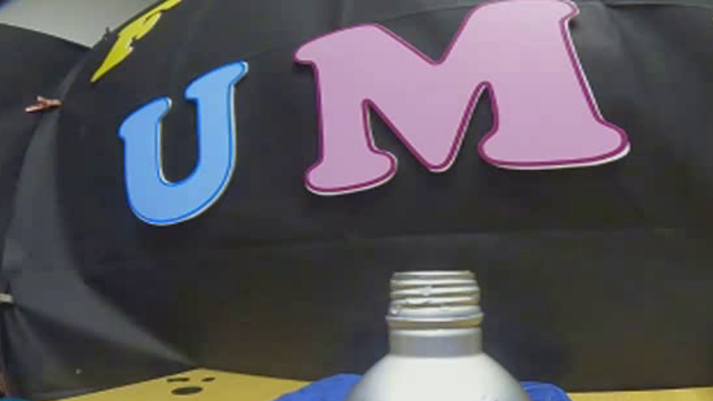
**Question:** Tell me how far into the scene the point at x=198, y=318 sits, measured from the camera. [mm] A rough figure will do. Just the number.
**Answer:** 603

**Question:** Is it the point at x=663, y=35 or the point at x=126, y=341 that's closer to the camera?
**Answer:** point at x=663, y=35

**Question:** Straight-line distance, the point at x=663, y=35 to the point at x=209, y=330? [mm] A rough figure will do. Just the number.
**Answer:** 771

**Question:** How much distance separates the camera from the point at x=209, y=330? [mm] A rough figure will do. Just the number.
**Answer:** 599

